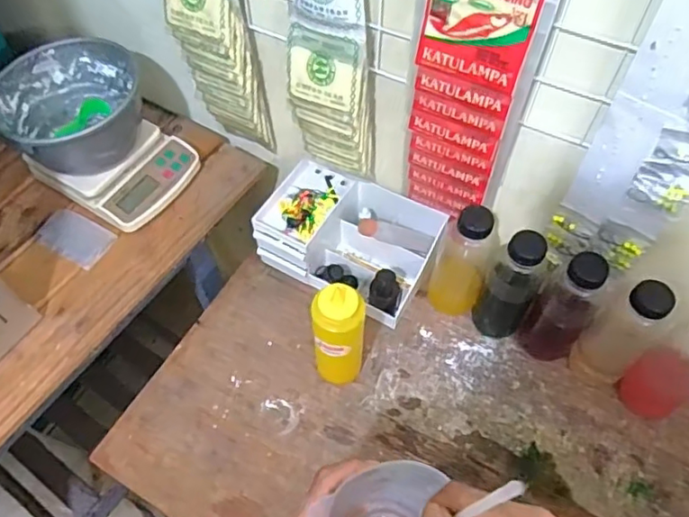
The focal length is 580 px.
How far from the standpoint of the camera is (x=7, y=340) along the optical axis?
68.1 cm

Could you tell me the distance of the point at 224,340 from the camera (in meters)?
0.791

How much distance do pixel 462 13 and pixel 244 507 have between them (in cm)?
58.5

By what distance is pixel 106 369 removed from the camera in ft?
4.711

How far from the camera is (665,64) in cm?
47.3

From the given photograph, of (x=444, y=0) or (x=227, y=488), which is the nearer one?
(x=444, y=0)

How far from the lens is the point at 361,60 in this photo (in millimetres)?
618

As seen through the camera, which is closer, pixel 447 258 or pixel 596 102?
pixel 596 102

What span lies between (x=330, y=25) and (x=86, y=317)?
0.468m

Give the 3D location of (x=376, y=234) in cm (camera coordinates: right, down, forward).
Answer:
(4.1, -3.2, 76.7)

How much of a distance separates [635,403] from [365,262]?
39.6 centimetres

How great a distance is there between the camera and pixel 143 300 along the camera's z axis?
0.773 meters

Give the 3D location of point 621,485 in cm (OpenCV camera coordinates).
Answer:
(32.7, 26.9, 69.7)

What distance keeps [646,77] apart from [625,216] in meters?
0.160

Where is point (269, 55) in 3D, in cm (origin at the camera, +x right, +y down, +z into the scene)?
(-11.4, -30.8, 87.2)

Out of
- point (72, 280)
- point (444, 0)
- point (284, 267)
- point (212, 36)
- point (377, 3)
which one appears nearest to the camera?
point (444, 0)

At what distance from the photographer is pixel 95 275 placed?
2.482 feet

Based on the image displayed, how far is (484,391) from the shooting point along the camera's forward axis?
75.8 centimetres

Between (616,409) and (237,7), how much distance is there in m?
0.676

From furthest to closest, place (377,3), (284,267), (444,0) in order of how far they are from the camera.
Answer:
(284,267) → (377,3) → (444,0)

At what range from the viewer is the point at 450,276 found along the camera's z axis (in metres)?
0.773

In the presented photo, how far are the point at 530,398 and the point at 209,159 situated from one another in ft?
1.839

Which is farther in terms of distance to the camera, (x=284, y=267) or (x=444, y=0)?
(x=284, y=267)
